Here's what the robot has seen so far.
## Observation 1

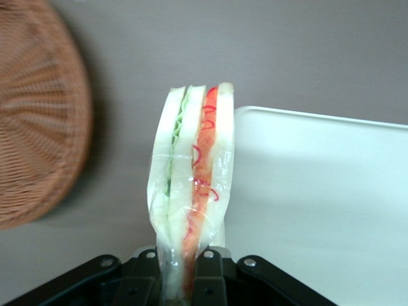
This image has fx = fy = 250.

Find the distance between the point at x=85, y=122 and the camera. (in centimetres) 25.2 cm
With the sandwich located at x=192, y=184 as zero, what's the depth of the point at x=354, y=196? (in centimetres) 17.5 cm
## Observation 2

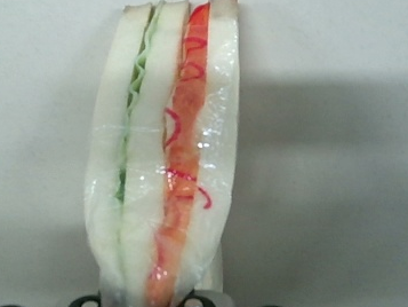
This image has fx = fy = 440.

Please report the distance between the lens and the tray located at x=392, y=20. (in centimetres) 18.9 cm
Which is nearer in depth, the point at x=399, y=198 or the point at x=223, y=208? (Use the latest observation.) The point at x=223, y=208
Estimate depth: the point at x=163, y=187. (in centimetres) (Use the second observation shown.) 13.3 cm
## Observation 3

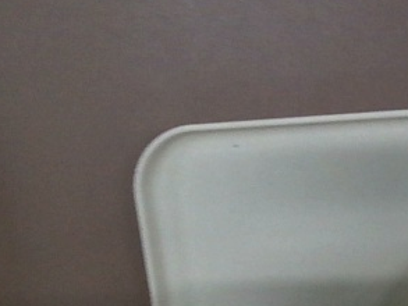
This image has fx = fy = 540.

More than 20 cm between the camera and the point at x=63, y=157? Yes
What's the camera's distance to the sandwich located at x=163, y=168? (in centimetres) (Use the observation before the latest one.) 13.5 cm
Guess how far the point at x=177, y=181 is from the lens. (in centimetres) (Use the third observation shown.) 29.4 cm
